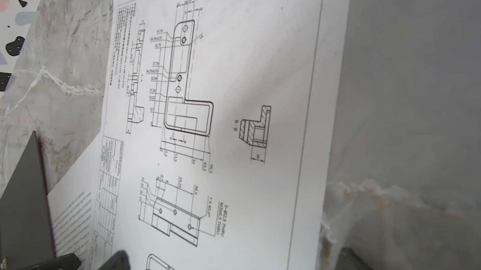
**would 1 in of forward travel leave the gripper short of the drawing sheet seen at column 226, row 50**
Yes

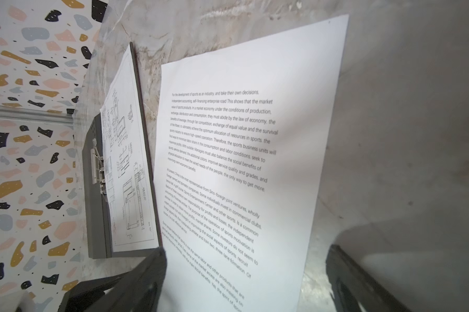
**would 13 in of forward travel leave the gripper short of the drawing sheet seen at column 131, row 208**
No

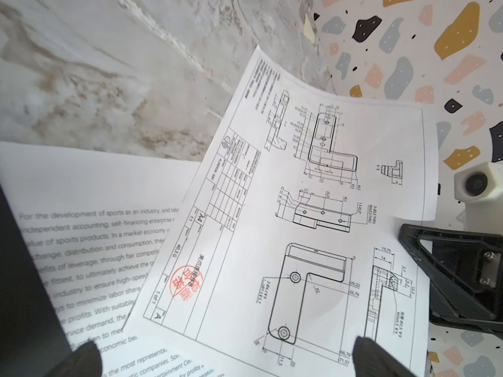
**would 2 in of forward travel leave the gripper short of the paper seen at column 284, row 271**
Yes

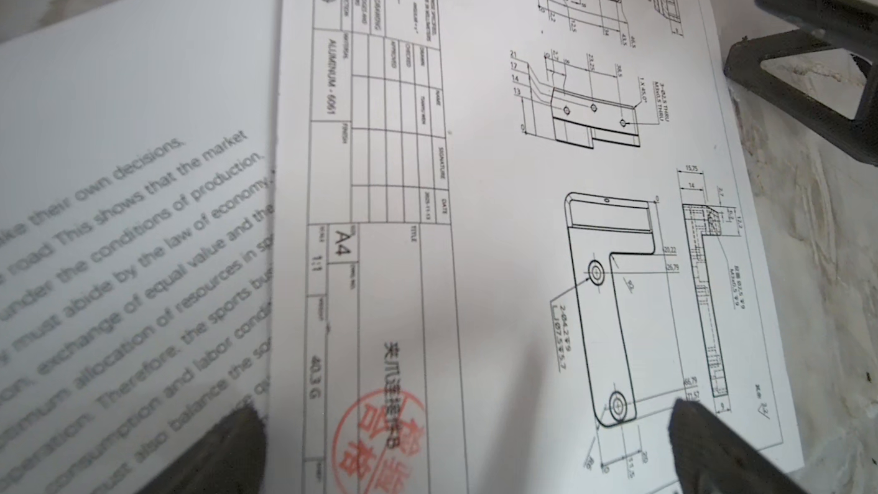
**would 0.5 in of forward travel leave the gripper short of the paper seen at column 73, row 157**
Yes

